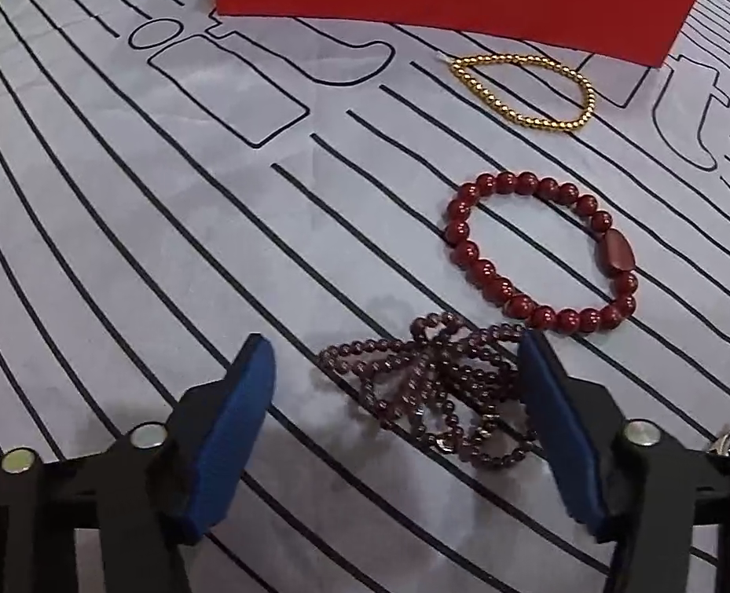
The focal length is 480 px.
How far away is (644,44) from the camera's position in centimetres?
18.3

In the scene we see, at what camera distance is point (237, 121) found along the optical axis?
16.2cm

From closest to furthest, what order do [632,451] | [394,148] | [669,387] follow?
[632,451]
[669,387]
[394,148]

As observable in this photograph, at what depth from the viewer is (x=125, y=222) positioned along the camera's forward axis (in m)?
0.143

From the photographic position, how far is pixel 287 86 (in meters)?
0.171

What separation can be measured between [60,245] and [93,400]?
5.4 centimetres

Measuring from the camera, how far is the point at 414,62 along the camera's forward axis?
0.587 ft

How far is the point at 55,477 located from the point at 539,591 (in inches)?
4.48

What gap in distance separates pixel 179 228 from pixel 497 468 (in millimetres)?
117

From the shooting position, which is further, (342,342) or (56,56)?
(56,56)

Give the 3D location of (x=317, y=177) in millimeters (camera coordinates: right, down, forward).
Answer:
(-16, -39, 154)

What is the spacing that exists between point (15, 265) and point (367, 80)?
0.148 meters

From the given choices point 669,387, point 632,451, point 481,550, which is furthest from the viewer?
point 669,387

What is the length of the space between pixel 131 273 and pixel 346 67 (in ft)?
0.375

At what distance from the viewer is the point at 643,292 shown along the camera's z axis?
14.4 cm

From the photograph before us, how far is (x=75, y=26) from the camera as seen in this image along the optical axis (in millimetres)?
181

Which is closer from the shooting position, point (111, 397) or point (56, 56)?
point (111, 397)

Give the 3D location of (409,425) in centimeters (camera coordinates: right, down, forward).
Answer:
(1.1, 3.4, 12.4)

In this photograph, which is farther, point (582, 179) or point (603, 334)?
point (582, 179)

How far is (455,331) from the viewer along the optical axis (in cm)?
13.4

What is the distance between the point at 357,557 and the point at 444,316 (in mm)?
70

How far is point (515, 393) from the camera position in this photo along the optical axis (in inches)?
4.97

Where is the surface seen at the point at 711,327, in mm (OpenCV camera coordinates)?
(121, 16, 139)
